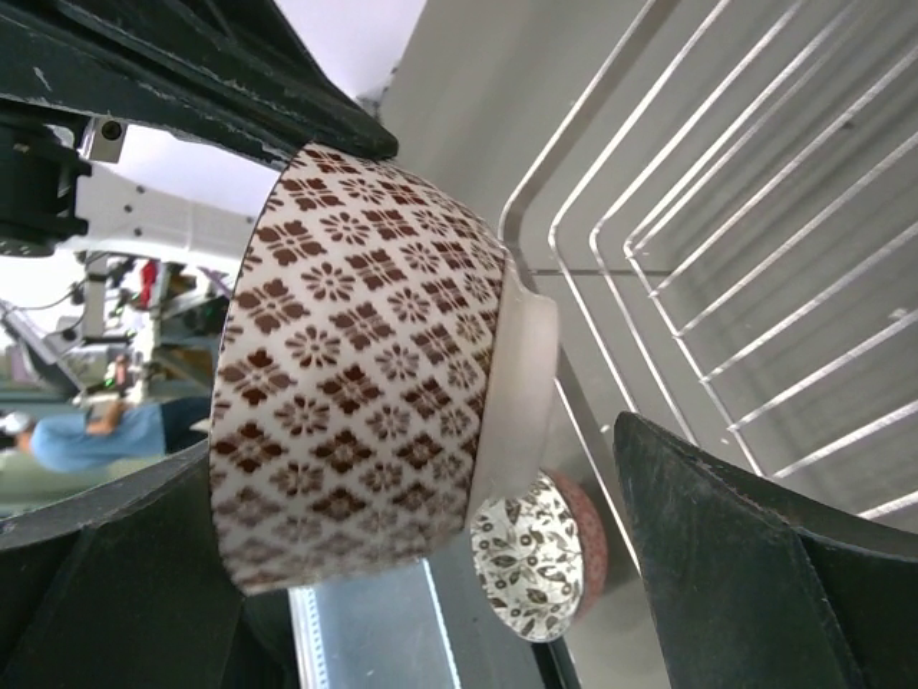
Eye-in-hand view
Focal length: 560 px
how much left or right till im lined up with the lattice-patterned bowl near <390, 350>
Around 0.9 centimetres to the left.
